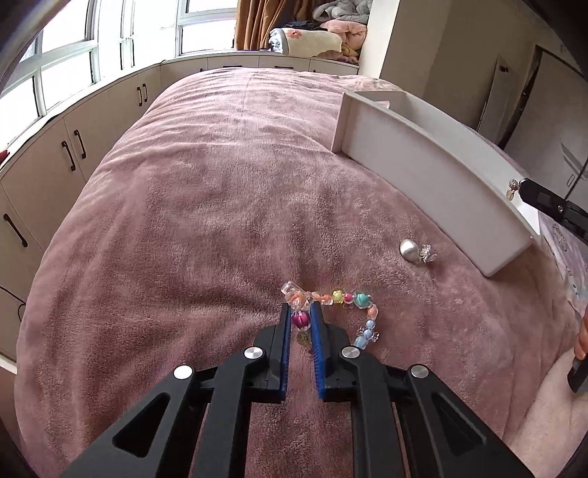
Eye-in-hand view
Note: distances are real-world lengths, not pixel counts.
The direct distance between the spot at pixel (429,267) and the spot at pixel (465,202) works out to 88 millimetres.
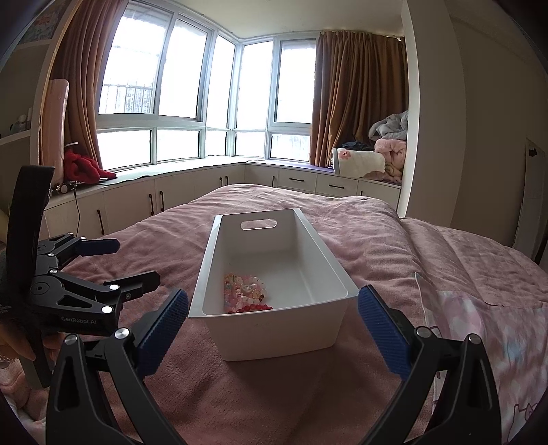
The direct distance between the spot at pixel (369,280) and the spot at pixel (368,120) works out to 2048 millimetres.
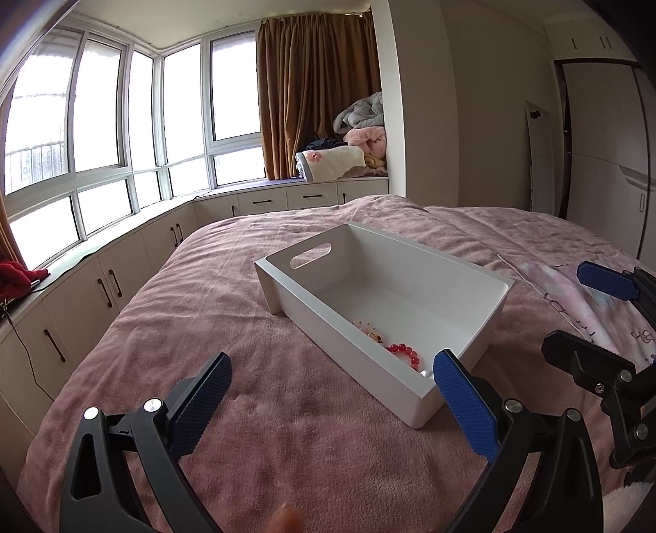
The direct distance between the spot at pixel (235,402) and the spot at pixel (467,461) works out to 248 millimetres.
